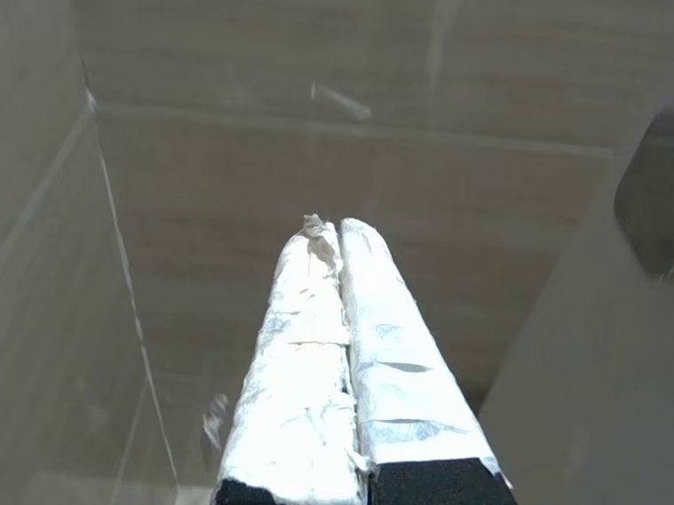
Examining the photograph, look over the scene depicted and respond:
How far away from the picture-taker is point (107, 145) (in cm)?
35.1

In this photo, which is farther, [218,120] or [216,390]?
[216,390]

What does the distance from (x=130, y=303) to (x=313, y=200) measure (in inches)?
7.28

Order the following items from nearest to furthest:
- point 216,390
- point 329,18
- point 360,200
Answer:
point 329,18 < point 360,200 < point 216,390

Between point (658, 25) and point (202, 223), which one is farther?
point (202, 223)

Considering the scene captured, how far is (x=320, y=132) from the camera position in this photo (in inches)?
13.90

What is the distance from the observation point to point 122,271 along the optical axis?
17.01 inches

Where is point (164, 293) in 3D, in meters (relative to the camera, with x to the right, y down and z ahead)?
(-0.140, 0.034, 0.459)

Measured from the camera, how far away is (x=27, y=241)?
0.278m

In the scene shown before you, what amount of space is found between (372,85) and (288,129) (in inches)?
2.20

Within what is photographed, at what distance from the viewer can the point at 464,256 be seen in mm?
430

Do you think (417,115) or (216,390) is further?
(216,390)

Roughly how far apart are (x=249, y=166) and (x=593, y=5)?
0.676ft

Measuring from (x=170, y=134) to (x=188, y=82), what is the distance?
4.0cm

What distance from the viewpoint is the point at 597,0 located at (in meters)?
0.303

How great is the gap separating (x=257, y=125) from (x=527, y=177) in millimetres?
172

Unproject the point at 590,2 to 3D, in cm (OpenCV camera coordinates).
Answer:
(12.5, -12.4, 30.4)

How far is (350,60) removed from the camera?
0.320m

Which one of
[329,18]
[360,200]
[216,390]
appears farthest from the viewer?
[216,390]

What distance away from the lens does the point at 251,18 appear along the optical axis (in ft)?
0.978

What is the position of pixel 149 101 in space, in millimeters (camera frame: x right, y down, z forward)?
(-109, -88, 330)

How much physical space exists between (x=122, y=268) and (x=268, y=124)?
174mm

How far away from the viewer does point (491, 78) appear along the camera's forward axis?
0.332 metres
